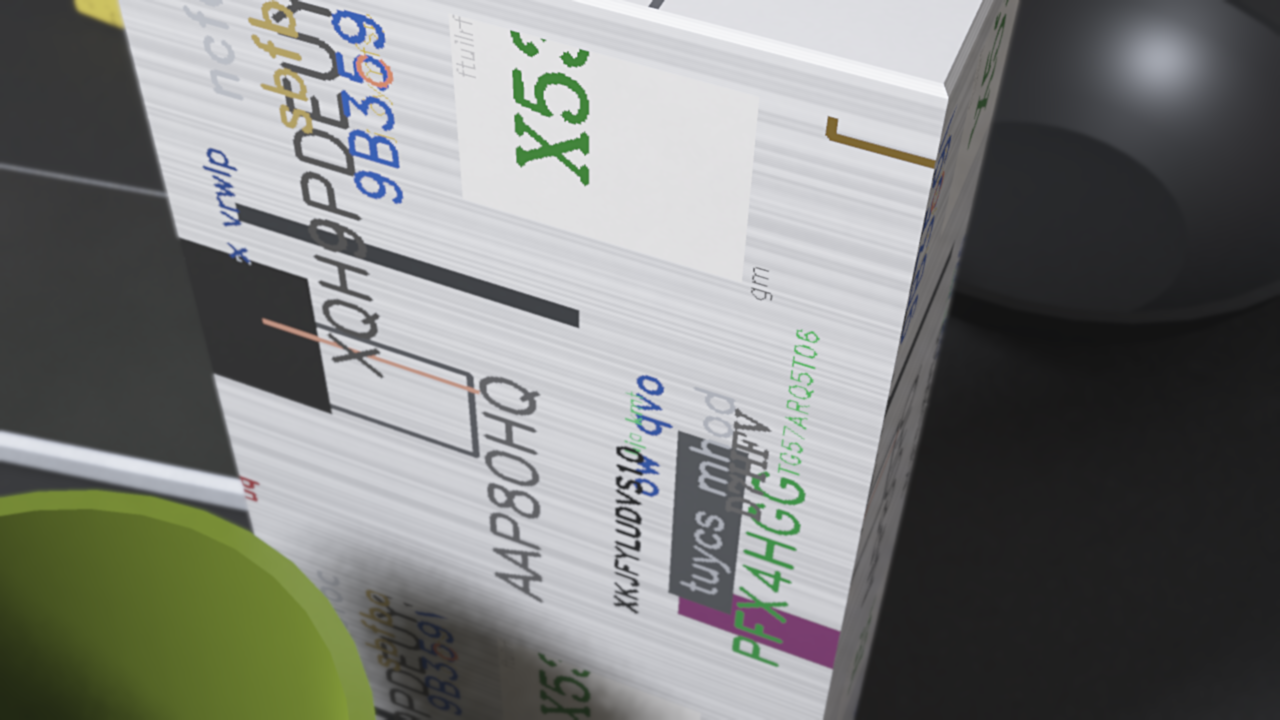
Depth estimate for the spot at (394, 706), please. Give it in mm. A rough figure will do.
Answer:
265
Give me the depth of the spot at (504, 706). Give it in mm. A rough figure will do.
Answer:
250
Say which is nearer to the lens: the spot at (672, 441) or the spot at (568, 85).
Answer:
spot at (568, 85)
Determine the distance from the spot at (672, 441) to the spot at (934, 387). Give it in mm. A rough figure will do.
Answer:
163
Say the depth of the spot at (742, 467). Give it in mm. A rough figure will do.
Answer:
186
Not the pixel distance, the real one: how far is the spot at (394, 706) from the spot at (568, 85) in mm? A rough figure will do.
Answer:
141
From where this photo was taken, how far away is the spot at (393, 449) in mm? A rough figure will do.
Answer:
212
